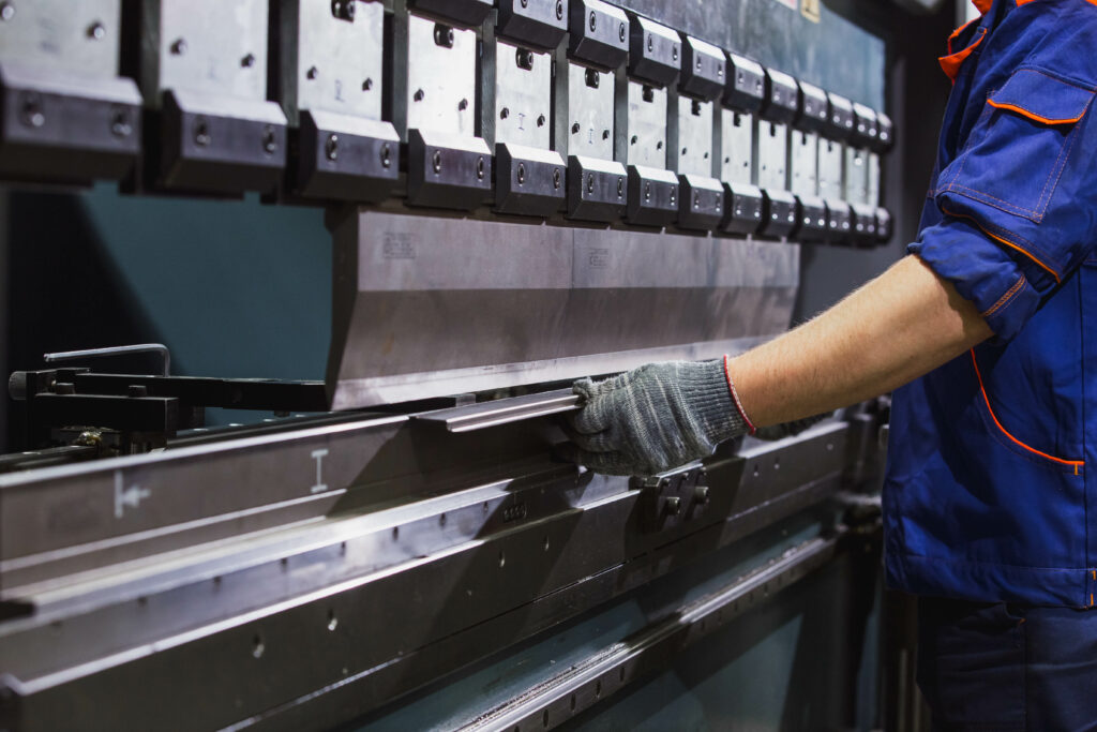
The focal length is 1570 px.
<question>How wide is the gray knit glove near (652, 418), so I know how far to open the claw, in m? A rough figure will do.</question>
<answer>0.1 m</answer>
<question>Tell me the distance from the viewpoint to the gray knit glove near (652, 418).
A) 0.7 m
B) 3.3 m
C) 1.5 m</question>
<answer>C) 1.5 m</answer>
